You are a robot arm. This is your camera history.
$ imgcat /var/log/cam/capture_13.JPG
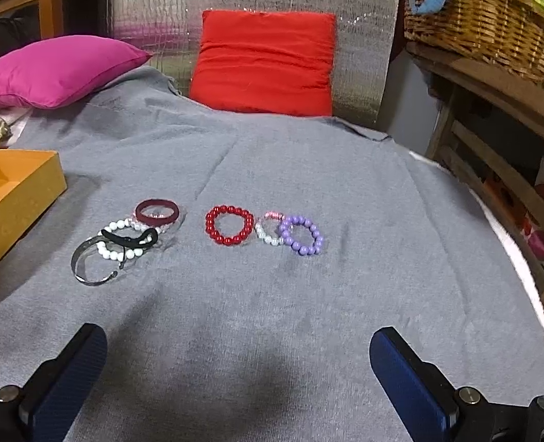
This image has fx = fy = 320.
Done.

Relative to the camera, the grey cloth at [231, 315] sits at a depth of 26.0 cm.
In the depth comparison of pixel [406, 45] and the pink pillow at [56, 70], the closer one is the pink pillow at [56, 70].
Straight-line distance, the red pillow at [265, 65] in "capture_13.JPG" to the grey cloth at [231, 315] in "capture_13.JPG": 74.9 cm.
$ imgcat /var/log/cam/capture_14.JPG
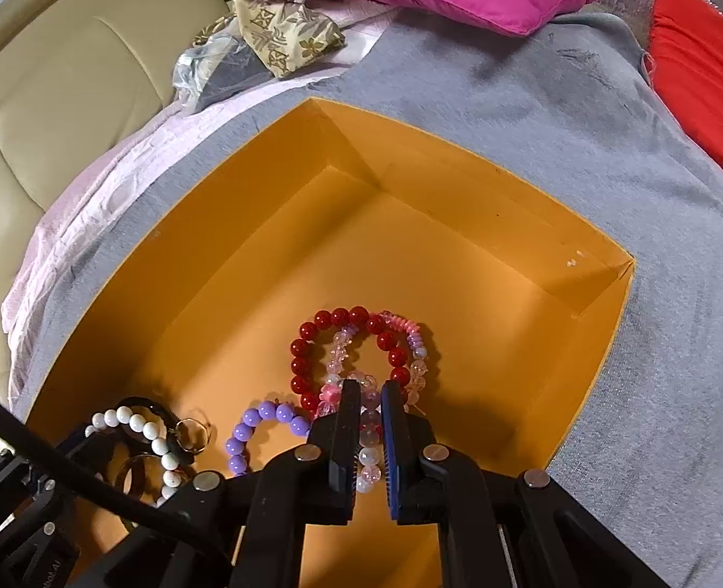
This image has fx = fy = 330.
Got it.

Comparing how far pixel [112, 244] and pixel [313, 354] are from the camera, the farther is pixel [112, 244].
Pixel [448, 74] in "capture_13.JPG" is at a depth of 63.2 cm.
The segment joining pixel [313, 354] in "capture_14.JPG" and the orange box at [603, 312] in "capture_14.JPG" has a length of 14.1 cm.
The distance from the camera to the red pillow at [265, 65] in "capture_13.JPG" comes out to 80.6 cm.
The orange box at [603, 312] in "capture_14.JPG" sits 11.4 cm from the camera.
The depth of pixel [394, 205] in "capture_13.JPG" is 44.0 cm.
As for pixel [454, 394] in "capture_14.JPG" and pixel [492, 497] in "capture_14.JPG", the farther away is pixel [454, 394] in "capture_14.JPG".
